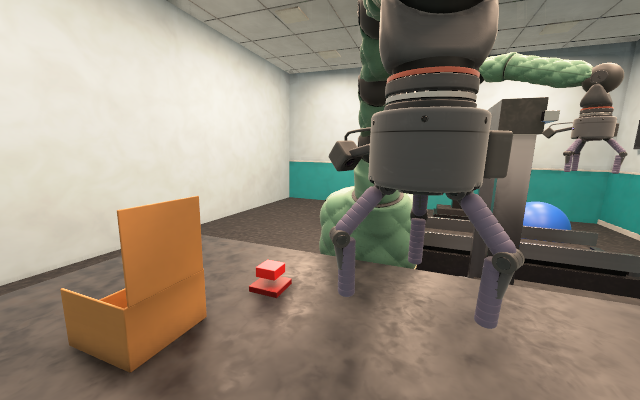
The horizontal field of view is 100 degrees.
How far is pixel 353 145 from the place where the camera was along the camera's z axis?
27.8 cm

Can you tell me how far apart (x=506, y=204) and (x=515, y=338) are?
127.7 cm

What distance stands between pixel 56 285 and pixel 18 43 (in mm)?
3032

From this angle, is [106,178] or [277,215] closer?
[106,178]

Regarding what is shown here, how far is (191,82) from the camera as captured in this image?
3.99 meters

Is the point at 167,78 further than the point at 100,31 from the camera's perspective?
Yes

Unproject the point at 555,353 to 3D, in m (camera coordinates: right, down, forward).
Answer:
(0.368, 0.240, 0.421)

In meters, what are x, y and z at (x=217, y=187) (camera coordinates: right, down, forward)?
(-1.776, -0.217, 4.667)

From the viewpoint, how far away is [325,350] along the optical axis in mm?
418

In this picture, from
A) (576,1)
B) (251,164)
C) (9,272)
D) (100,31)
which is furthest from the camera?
(251,164)

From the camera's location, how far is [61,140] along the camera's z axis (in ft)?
8.61

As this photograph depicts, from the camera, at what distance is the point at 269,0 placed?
346.6 cm

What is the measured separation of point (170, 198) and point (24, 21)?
7.122 feet

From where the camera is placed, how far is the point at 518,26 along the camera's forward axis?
158.33 inches

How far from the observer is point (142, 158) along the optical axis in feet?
11.12

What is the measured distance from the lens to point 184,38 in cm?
381.6

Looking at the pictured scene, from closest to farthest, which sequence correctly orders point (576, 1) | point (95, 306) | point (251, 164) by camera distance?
1. point (95, 306)
2. point (576, 1)
3. point (251, 164)

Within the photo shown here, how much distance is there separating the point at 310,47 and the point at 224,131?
2.22 m

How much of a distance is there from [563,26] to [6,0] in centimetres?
644.3

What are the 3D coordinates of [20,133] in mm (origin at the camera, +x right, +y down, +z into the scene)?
(-2620, -582, 2357)

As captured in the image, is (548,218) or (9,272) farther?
(548,218)

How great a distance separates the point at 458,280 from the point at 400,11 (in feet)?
2.12

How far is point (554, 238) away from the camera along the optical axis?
115.19 inches
